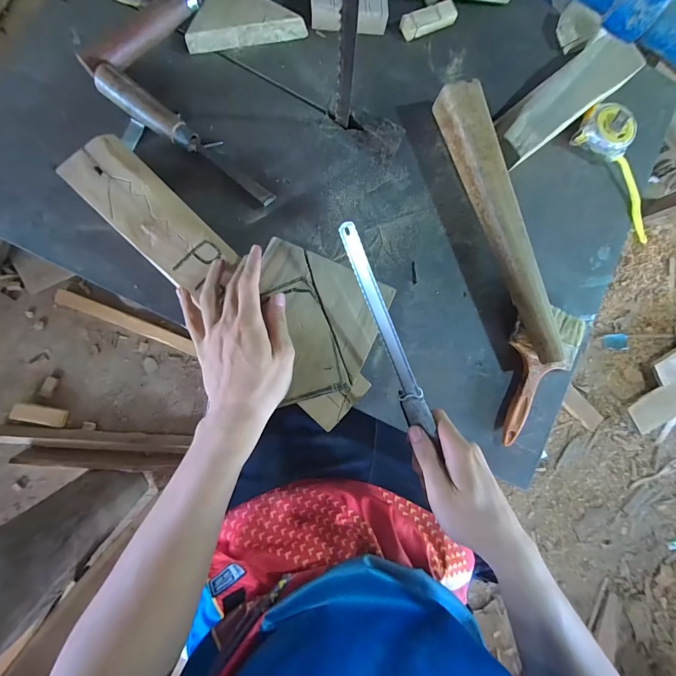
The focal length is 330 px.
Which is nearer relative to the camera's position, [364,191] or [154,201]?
[154,201]

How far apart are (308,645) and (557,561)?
1.387 m

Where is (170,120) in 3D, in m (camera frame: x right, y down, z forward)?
(-0.195, -0.255, 0.390)

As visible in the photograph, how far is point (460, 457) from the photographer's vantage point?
1.006 ft

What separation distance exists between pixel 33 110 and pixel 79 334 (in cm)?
81.7

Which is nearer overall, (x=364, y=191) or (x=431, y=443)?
(x=431, y=443)

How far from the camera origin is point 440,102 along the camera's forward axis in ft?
1.347

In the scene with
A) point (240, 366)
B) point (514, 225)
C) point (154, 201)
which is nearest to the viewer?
point (240, 366)

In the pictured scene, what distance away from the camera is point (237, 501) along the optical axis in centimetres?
39.1

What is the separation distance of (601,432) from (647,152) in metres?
1.156

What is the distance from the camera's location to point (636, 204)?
462mm

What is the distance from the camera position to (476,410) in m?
0.425

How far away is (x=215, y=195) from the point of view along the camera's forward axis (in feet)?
1.310

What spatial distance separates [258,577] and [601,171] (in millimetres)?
675

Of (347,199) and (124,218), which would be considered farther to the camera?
(347,199)

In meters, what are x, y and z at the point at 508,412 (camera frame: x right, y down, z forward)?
(0.217, 0.095, 0.421)

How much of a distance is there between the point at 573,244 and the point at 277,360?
0.446 m

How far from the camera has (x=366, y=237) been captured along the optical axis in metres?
0.420

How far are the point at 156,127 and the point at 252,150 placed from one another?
0.351ft

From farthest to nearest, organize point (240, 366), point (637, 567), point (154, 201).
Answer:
point (637, 567) > point (154, 201) > point (240, 366)

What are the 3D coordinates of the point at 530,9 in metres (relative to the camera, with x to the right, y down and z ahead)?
(0.276, -0.469, 0.463)

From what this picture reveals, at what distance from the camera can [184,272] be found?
361mm

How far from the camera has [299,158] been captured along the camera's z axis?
0.413 metres
